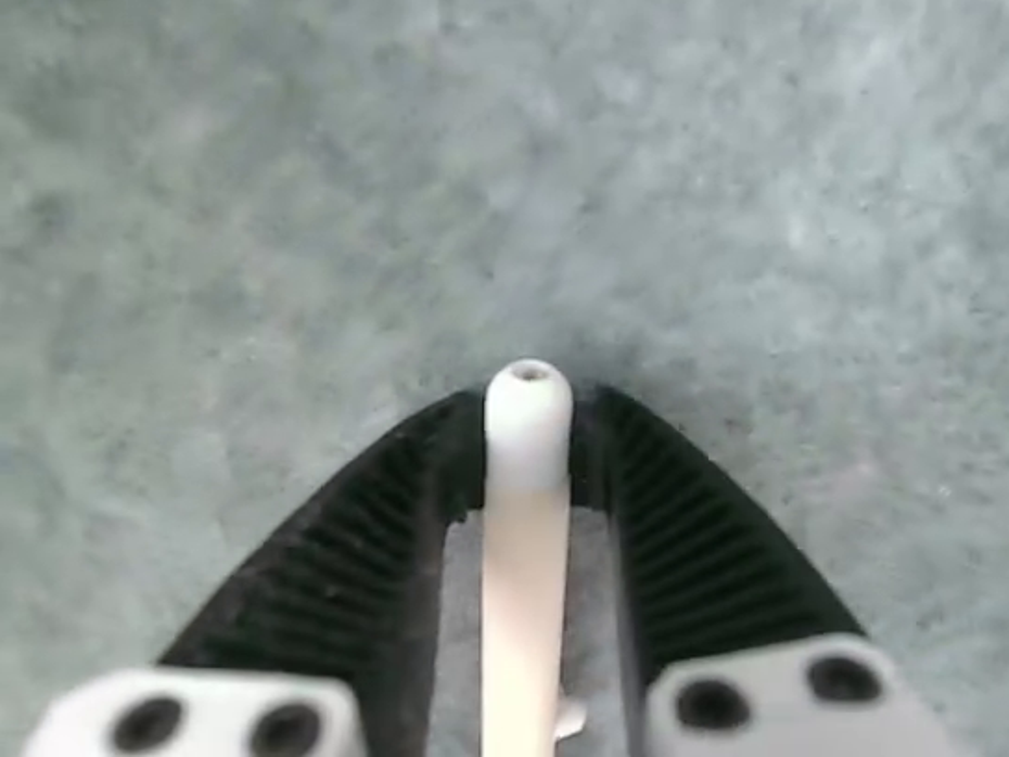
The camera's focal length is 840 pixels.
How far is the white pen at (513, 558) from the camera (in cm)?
12.1
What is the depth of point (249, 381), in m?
0.113
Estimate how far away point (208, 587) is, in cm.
12.8
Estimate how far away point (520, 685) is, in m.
0.129
